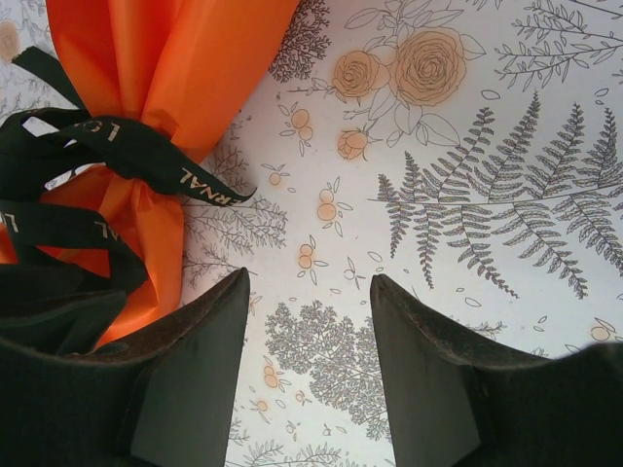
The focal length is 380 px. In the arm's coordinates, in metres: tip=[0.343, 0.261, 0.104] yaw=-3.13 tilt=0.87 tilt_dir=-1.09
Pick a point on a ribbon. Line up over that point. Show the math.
Ribbon: at (146, 155)
Going straight down, the gripper lands at: (382, 248)
Offset right in the picture: about -0.118 m
Offset up in the picture: about 0.054 m
Picture right, in the arm's axes = (cos(yaw), sin(yaw)) = (cos(-3.13), sin(-3.13)) = (-1.000, -0.012)
Picture up, in the arm's axes = (-sin(yaw), cos(yaw)) = (0.012, -1.000)
Move = offset right * picture right + offset up * picture up = -0.118 * (-1.000, -0.012) + 0.054 * (0.012, -1.000) = (0.119, -0.053) m
Goal = tip + move = (0.343, 0.261) + (0.119, -0.053) = (0.462, 0.208) m
Length of the move = sqrt(0.119^2 + (-0.053)^2) = 0.130 m
Lined up to begin with (within 0.02 m)? 0.130 >= 0.02, so no
